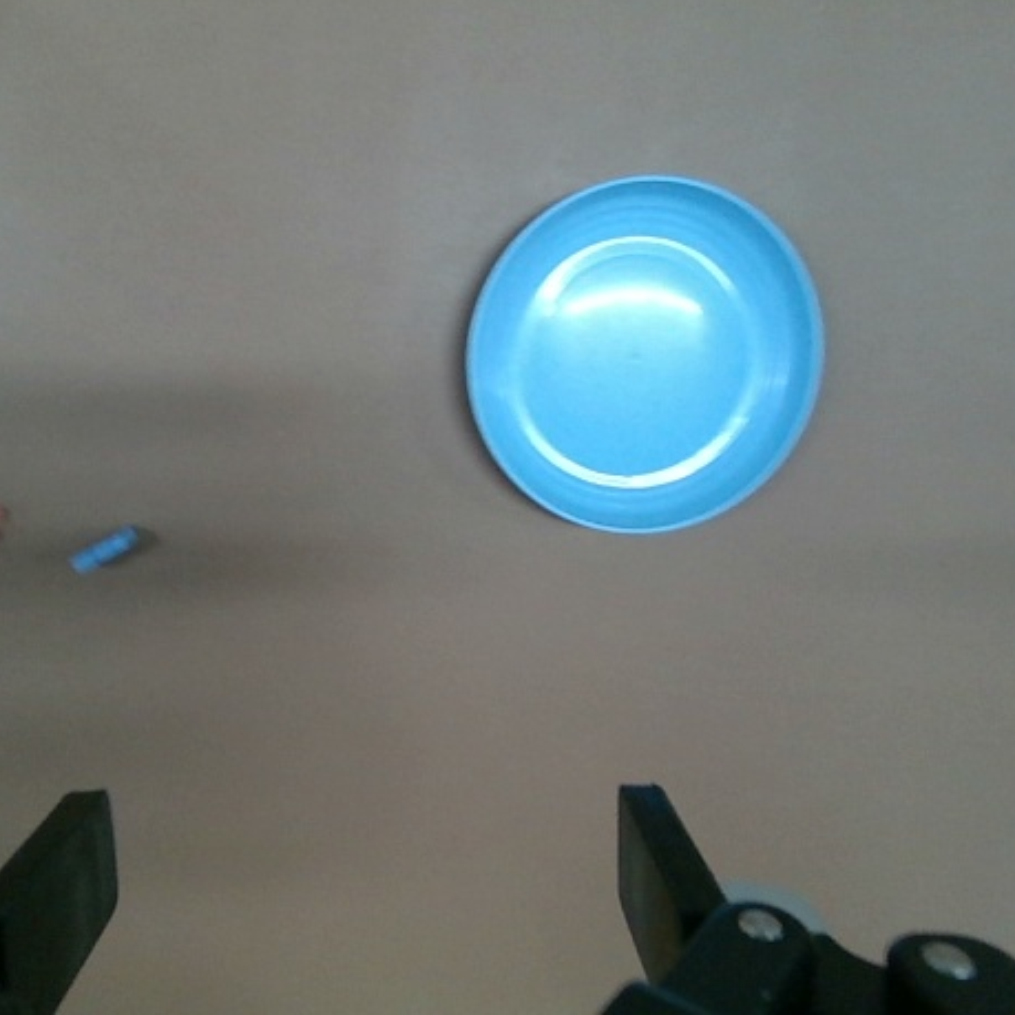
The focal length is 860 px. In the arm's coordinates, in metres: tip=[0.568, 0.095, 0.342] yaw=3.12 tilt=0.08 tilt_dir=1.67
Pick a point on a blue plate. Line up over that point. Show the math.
Blue plate: at (644, 352)
Where the gripper would land: (395, 474)
Error right in the picture ≈ 0.145 m
Error up in the picture ≈ 0.070 m
Picture right, in the arm's axes = (cos(yaw), sin(yaw)) = (cos(3.12), sin(3.12)) = (-1.000, 0.022)
Picture up, in the arm's axes = (-sin(yaw), cos(yaw)) = (-0.022, -1.000)
Move = error right * picture right + error up * picture up = 0.145 * (-1.000, 0.022) + 0.070 * (-0.022, -1.000) = (-0.147, -0.067) m
Target = tip + move = (0.568, 0.095) + (-0.147, -0.067) = (0.421, 0.028) m
Length of the move = sqrt((-0.147)^2 + (-0.067)^2) = 0.162 m
Lined up before the move (within 0.02 m)? 0.162 >= 0.02, so no
